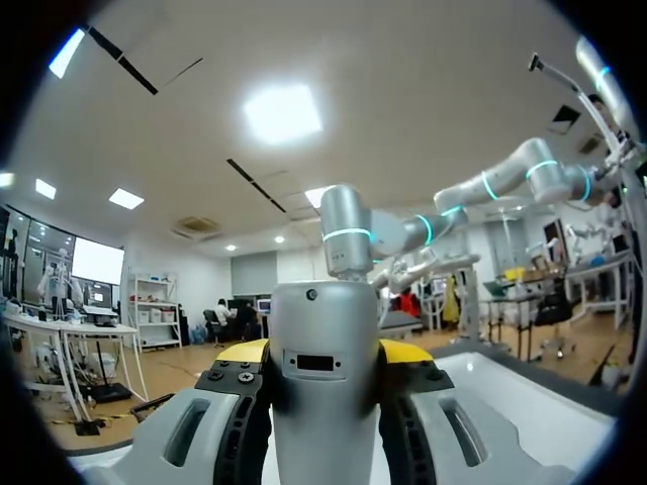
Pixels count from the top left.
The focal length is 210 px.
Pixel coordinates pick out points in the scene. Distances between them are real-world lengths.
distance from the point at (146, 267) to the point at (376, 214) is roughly 4.98 m
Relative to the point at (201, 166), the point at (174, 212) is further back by 0.90 m.
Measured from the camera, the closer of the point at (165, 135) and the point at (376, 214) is the point at (376, 214).
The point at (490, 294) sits 1.89 m from the camera.
